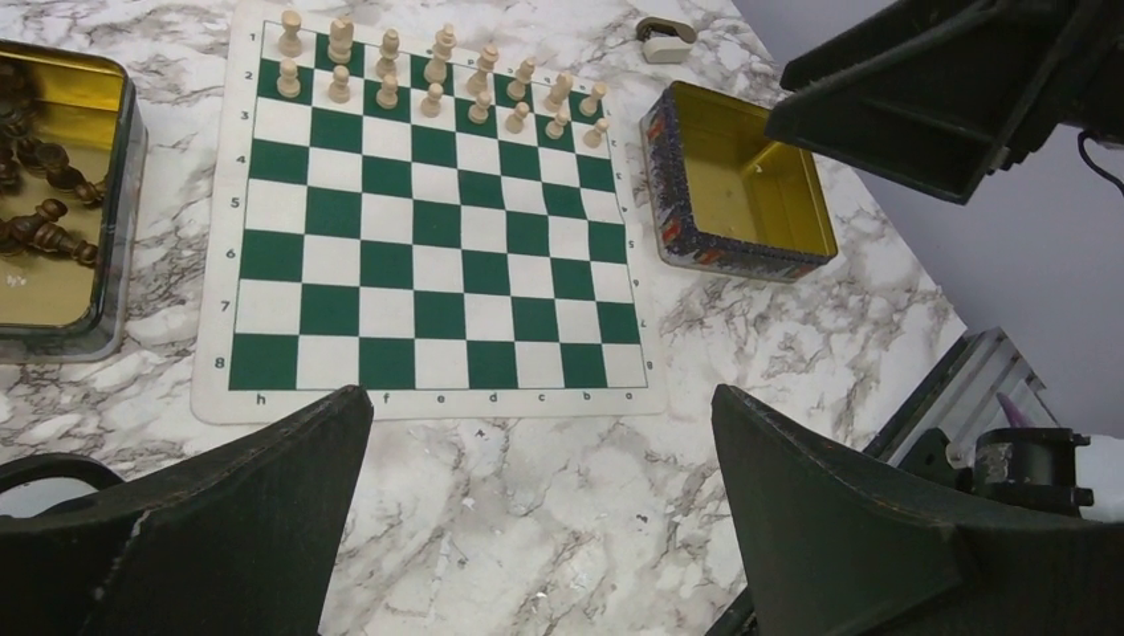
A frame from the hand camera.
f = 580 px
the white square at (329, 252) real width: 3.6 cm
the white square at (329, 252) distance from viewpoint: 39.9 cm
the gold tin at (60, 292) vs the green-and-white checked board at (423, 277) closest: the gold tin
